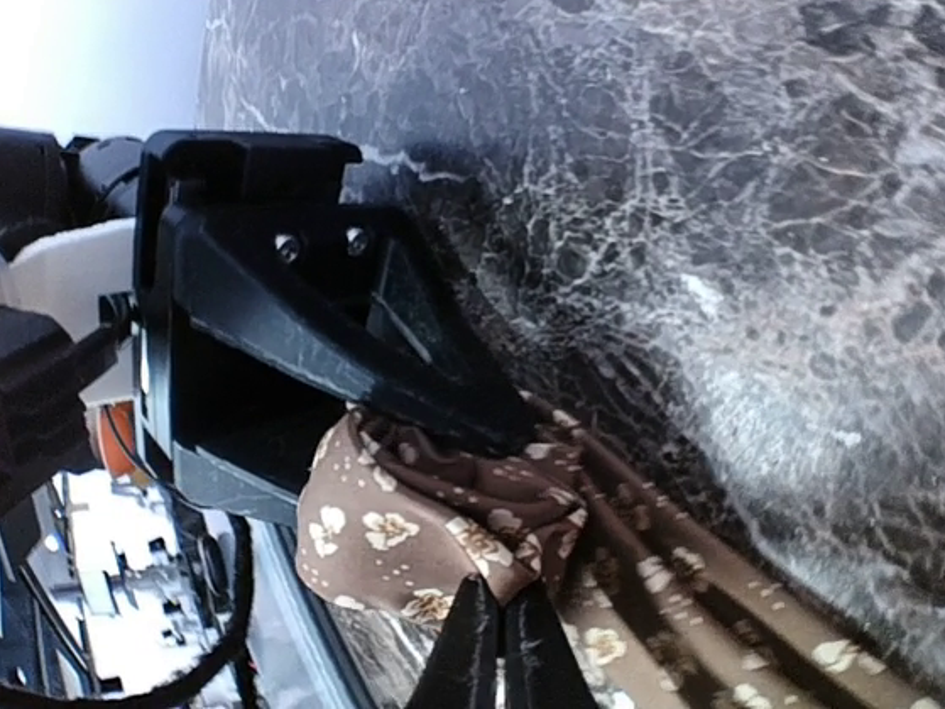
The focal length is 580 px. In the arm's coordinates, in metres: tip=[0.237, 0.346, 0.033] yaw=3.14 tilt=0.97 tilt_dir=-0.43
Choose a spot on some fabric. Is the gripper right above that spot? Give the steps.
Fabric: at (685, 625)
Spot straight below the gripper: (594, 556)
Offset right in the image: about 0.029 m
Offset up in the image: about 0.001 m
Image right, in the arm's axes = (cos(yaw), sin(yaw)) = (cos(3.14), sin(3.14)) = (-1.000, 0.002)
Image up, in the arm's axes = (-sin(yaw), cos(yaw)) = (-0.002, -1.000)
Move = offset right * image right + offset up * image up = 0.029 * (-1.000, 0.002) + 0.001 * (-0.002, -1.000) = (-0.029, -0.001) m
Target = tip + move = (0.237, 0.346) + (-0.029, -0.001) = (0.208, 0.345) m
Length of the move = sqrt((-0.029)^2 + (-0.001)^2) = 0.029 m
Lined up (within 0.02 m)? 0.029 >= 0.02, so no
